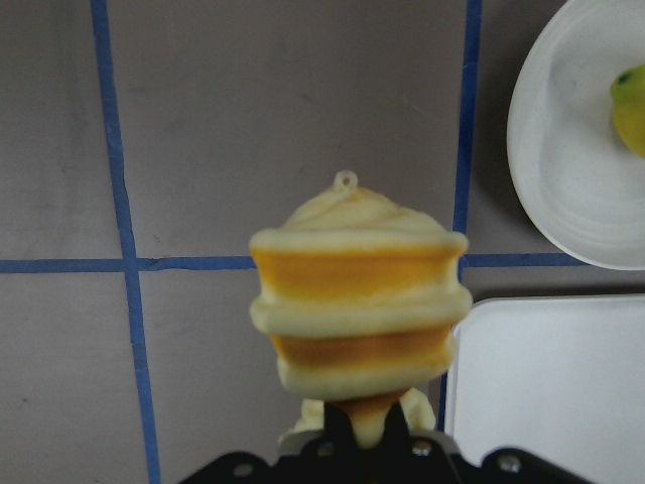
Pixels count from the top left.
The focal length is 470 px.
the spot at [251, 351] camera depth	0.361 m.
the spot at [617, 443] camera range	0.396 m.
which farther the spot at [339, 425] or the spot at [166, 396]	The spot at [166, 396].
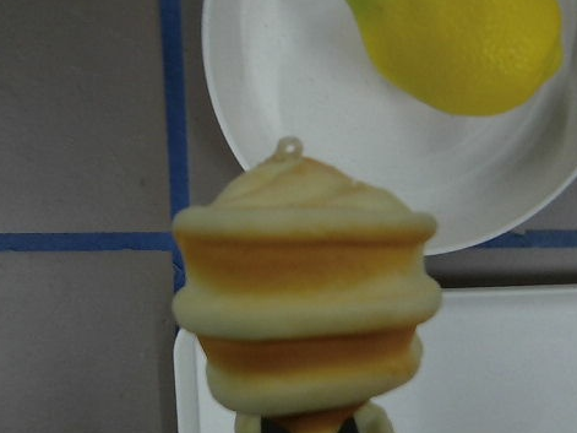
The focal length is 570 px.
the spot at [490, 4] camera depth	0.220 m.
the spot at [482, 264] camera range	0.320 m.
which farther the spot at [266, 342] or the spot at [529, 313]	The spot at [529, 313].
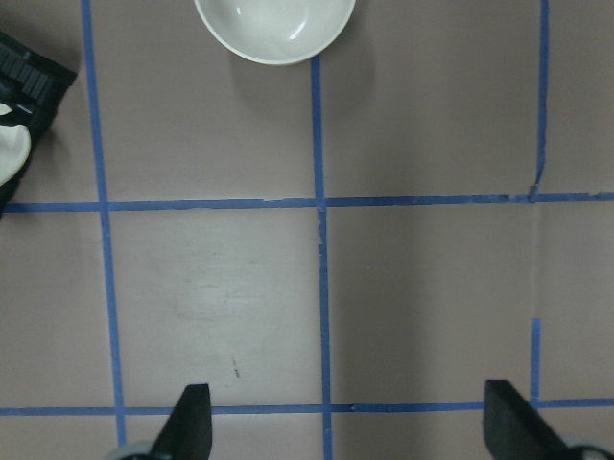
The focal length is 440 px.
the spot at [309, 98] camera depth	0.487 m.
the spot at [508, 419] camera range	0.126 m.
